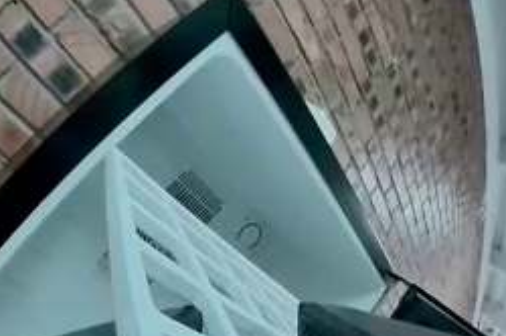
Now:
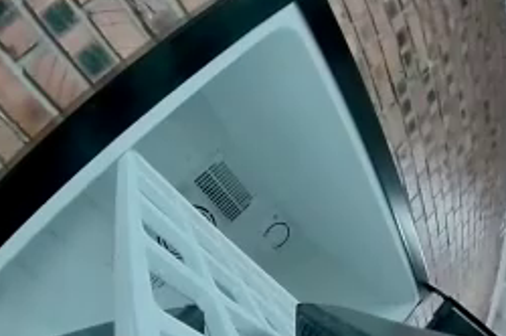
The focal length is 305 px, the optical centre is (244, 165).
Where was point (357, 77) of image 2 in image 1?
[297, 92]
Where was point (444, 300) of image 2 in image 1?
[409, 288]
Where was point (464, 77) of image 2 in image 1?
[430, 71]
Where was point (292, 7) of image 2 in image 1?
[226, 35]
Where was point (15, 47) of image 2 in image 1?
out of view
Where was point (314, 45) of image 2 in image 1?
[250, 68]
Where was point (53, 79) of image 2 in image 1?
[27, 102]
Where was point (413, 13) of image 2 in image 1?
[375, 12]
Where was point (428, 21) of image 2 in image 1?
[389, 19]
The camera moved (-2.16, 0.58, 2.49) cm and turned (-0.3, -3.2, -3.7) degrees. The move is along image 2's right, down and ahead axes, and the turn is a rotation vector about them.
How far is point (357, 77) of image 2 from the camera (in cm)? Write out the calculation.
In image 1: (297, 92)
Lens distortion: too large to triangulate
Depth by eye ≈ 19.0 cm
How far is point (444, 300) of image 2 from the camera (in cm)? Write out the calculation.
In image 1: (409, 288)
Lens distortion: too large to triangulate
Depth by eye ≈ 31.4 cm
